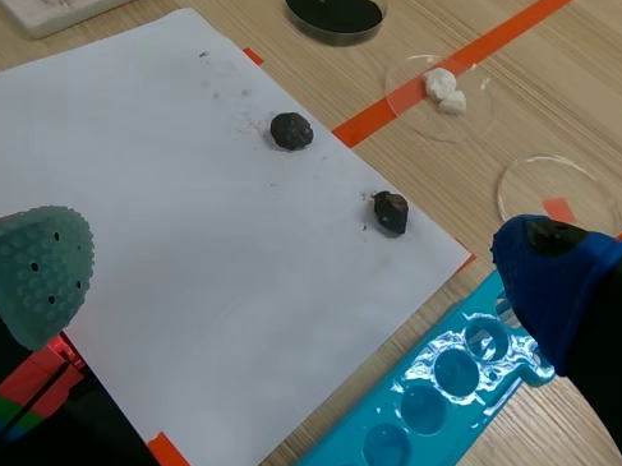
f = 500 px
Which lies at the greater depth: the spot at [410, 439] or the spot at [340, 229]?
spot at [340, 229]

Please tell me the depth of the spot at [204, 148] as seen from the camera. (Unit: m)
0.337

how far is the spot at [244, 257] from the spot at [410, 439] in real life
(Unit: m)
0.137

Which has the larger distance to the camera, the spot at [614, 396] or the spot at [394, 350]?
spot at [394, 350]

Give me the range from the camera to the spot at [244, 257]. (Unit: m)
0.302

What distance is there between the spot at [364, 92] and the spot at [340, 229]? (Unit: m)
0.123

Estimate the distance from the camera to the spot at [364, 92]. (Unit: m)
0.378

